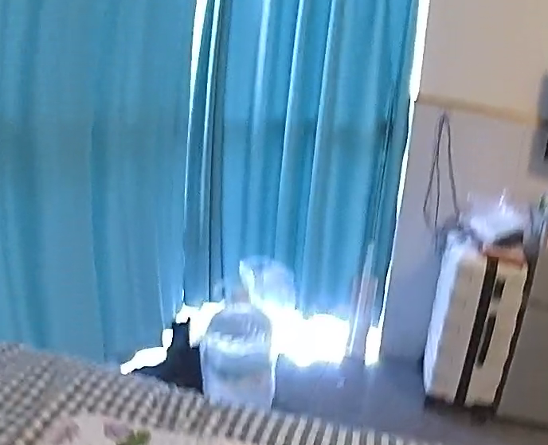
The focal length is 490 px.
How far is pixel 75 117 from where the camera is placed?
1432 mm

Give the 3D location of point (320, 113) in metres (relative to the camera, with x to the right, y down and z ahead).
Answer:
(0.189, -0.479, 2.104)

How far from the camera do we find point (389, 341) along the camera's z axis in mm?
2148

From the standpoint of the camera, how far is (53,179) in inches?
54.13

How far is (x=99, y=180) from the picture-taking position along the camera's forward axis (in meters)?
1.605

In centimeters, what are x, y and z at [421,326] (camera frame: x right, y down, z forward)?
(65.5, 45.2, 207.9)

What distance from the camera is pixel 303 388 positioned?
190.7cm

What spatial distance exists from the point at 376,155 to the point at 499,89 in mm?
602

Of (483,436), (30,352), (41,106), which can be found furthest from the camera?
(483,436)

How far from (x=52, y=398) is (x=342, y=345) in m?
1.810

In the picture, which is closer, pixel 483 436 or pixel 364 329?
pixel 483 436

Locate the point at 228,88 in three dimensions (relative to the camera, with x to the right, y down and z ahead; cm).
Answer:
(-21.7, -62.0, 220.3)

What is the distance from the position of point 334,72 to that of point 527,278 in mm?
1157

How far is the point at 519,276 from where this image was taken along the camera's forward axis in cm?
151.0

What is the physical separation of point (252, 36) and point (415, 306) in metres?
1.420

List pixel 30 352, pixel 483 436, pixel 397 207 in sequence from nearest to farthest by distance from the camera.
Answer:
pixel 30 352 → pixel 483 436 → pixel 397 207

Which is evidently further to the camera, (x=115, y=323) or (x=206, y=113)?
(x=206, y=113)

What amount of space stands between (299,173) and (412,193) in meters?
0.507

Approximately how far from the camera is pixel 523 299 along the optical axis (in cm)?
155.8

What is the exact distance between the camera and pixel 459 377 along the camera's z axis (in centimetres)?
164.2

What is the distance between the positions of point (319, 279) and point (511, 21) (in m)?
1.442

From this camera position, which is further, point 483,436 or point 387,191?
point 387,191

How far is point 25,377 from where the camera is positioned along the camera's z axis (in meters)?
0.596
